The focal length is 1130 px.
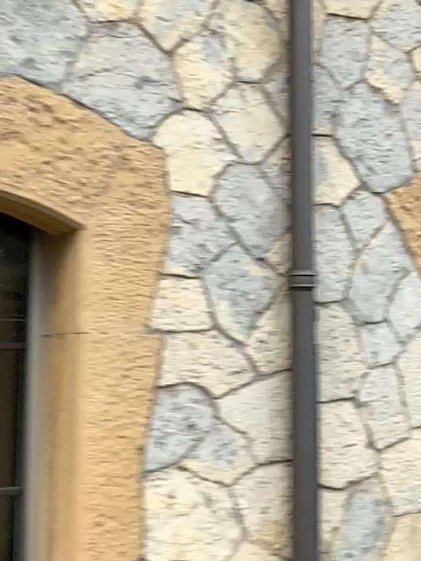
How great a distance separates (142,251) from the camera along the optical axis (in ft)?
14.4

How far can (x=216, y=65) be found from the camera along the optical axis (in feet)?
15.2

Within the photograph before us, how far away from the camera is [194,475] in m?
4.45

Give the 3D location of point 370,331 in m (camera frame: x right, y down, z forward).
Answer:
(0.71, 0.23, 4.98)

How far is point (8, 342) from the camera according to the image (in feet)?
14.5

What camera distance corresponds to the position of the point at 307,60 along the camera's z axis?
15.7 ft

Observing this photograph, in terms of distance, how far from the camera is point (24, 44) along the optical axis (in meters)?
4.19

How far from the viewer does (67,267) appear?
4.32 m

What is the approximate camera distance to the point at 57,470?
4.32 meters

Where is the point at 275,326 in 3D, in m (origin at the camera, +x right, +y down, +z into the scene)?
(0.27, 0.19, 4.67)

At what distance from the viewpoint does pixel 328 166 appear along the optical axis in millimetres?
4863
